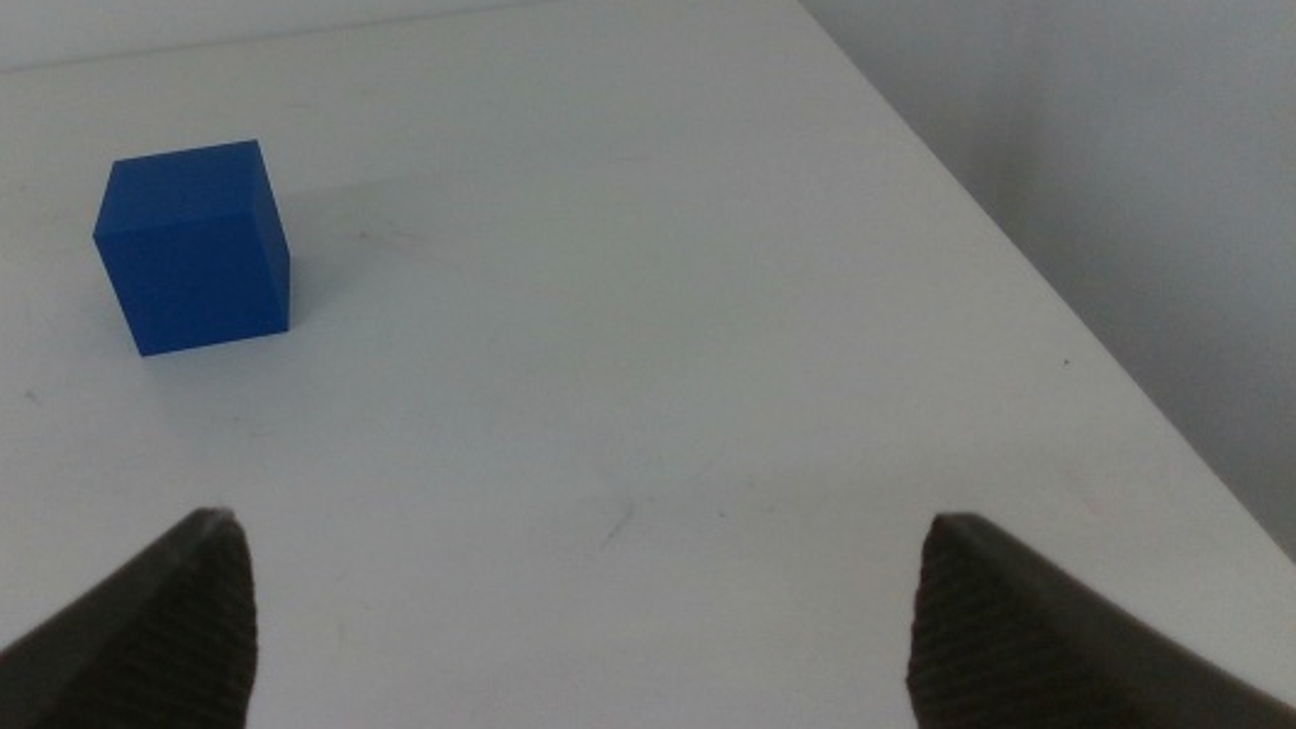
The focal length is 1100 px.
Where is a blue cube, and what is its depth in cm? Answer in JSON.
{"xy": [193, 245], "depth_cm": 36.1}
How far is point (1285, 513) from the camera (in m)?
0.468
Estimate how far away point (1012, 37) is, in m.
0.633
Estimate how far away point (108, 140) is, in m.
0.532
